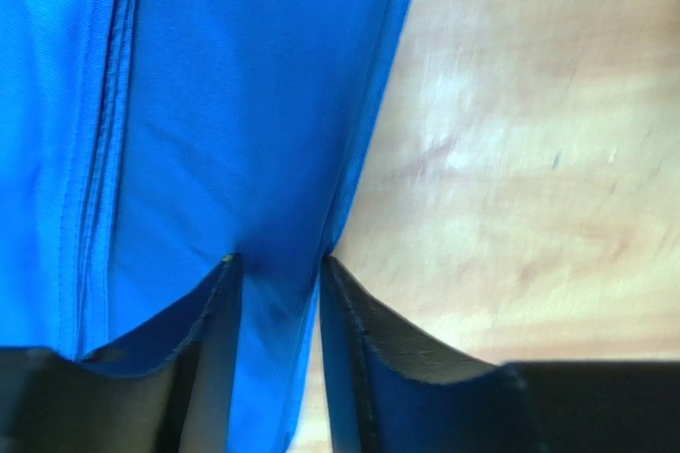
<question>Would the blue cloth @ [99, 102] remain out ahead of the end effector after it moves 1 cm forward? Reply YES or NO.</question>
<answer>YES</answer>
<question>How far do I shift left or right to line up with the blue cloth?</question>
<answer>5.1 cm to the left</answer>
